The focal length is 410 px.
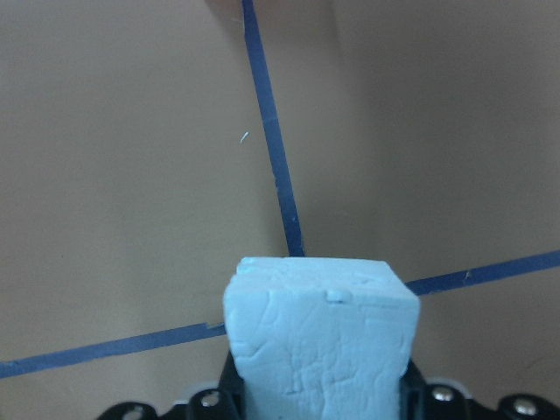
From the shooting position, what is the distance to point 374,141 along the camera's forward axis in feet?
0.826

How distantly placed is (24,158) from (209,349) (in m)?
0.168

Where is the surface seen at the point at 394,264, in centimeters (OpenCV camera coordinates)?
(7.0, 3.3, 25.3)

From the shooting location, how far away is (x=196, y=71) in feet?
0.831

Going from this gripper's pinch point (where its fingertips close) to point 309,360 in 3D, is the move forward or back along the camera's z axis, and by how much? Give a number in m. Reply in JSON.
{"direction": "back", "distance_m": 0.029}

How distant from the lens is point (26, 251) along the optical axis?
256 mm

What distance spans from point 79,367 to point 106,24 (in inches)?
8.54

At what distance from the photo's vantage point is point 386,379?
129 mm

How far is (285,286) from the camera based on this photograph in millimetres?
131

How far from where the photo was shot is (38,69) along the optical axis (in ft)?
0.835

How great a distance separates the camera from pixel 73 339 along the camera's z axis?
0.840ft

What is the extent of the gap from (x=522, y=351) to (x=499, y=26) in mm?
202

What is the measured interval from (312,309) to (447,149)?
0.169m

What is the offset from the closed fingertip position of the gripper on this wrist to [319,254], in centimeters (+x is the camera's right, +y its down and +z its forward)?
(1.1, -3.1, 9.3)

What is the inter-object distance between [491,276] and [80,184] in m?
0.263

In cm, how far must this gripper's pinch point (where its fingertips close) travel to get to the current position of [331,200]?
11.4

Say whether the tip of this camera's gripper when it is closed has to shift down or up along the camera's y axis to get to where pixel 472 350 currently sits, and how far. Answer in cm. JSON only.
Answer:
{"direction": "down", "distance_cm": 2.9}

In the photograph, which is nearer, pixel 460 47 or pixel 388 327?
pixel 388 327

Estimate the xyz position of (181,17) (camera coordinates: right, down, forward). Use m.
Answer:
(-0.063, -0.121, 0.253)

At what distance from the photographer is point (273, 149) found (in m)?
0.253

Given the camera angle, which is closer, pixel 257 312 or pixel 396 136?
pixel 257 312

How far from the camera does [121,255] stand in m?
0.255

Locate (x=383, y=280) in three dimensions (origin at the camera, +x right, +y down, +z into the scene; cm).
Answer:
(3.5, 2.4, 13.9)

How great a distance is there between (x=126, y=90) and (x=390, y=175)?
0.568 ft
